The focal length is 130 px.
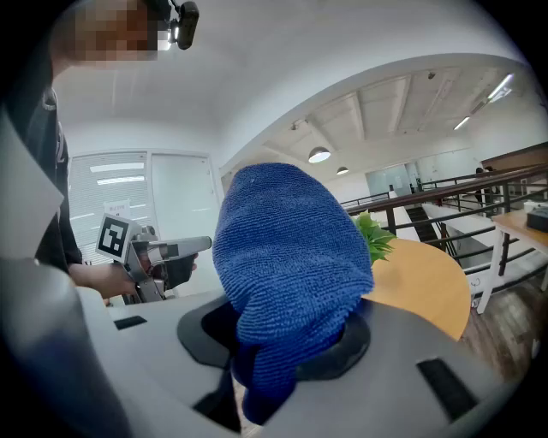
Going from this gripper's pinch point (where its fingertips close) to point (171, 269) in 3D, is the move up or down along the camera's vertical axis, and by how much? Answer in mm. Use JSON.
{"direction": "down", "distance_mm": 36}

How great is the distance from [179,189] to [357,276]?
2.02 meters

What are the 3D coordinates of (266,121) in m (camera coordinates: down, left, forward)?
(-1.201, 0.103, 1.340)

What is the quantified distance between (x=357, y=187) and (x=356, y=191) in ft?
0.49

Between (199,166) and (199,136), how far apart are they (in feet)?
1.96

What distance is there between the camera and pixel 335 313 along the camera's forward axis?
0.05m

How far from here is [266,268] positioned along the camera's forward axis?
0.207 feet

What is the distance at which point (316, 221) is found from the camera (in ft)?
0.24

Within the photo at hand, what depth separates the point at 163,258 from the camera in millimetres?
165

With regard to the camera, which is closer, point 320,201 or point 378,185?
point 320,201

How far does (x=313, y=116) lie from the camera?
112.56 inches

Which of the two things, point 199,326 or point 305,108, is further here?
point 305,108

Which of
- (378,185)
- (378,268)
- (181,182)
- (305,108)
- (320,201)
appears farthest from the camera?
(378,185)

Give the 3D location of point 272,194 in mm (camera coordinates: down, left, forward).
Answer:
(-16, 2, 81)

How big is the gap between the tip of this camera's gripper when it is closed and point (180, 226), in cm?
180.0

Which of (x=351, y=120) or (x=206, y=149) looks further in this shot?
(x=351, y=120)

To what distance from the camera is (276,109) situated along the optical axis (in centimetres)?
123.8

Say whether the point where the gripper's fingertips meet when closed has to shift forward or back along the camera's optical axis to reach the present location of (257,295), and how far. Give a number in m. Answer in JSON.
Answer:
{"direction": "back", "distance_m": 0.049}

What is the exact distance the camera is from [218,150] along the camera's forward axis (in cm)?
200.6

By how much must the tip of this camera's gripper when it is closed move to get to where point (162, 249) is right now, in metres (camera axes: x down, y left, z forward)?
(-0.007, 0.173, 0.059)

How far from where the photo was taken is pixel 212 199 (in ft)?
5.99

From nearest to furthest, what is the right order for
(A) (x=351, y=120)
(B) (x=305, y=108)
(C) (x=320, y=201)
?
1. (C) (x=320, y=201)
2. (B) (x=305, y=108)
3. (A) (x=351, y=120)

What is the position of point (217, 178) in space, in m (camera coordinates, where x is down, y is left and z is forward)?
(-0.674, 0.921, 1.929)

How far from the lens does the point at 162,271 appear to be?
17.7cm

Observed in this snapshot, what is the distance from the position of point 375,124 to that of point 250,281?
219.90 inches

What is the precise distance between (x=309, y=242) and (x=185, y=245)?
8.12 inches

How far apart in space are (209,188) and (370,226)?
2025mm
